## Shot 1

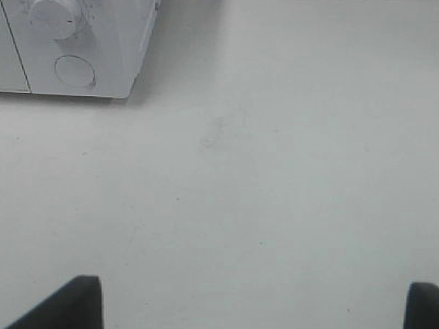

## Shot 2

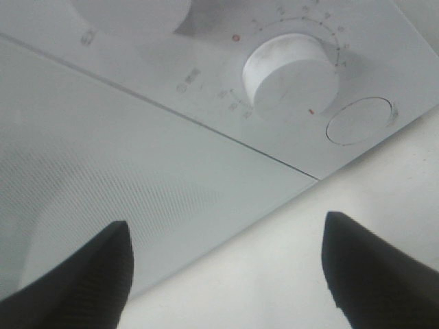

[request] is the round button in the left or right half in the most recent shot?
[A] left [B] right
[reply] B
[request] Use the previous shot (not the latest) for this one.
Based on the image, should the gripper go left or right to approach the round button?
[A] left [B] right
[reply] A
